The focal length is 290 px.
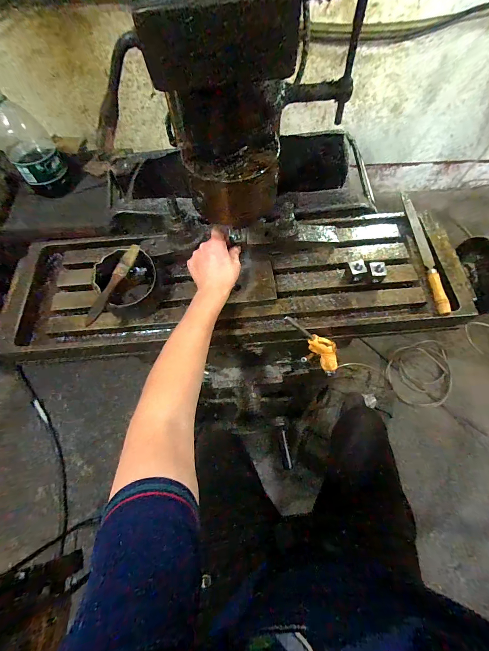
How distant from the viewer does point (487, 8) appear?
3.639 feet

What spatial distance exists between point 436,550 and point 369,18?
6.609 feet

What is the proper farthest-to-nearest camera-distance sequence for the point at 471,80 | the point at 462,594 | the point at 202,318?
the point at 471,80 → the point at 462,594 → the point at 202,318

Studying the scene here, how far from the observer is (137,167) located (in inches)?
26.13

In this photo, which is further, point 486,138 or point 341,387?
point 486,138

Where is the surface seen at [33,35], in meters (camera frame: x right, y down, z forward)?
(-0.809, -1.116, 1.129)

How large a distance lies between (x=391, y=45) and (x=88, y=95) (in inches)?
53.47

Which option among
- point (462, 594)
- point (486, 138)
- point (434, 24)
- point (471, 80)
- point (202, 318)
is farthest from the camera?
point (486, 138)

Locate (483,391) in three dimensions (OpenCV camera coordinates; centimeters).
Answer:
(107.5, 29.8, 132.6)

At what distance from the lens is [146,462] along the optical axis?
10.25 inches

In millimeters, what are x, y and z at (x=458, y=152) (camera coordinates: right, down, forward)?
(1186, -962, 1630)

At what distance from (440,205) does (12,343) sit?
223.6 centimetres

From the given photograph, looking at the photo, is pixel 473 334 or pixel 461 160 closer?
pixel 473 334

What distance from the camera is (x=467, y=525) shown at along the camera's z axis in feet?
3.69

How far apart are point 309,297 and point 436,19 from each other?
57.03 inches

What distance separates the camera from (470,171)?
5.623 feet

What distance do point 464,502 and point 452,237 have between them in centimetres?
128.5

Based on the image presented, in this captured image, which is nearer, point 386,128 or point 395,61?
point 395,61

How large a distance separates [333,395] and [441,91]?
147.6 centimetres

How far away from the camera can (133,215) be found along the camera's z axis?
0.61 metres

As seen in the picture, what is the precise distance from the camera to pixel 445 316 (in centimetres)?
48.0

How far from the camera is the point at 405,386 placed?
1.33 metres

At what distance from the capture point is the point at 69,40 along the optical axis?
3.968ft
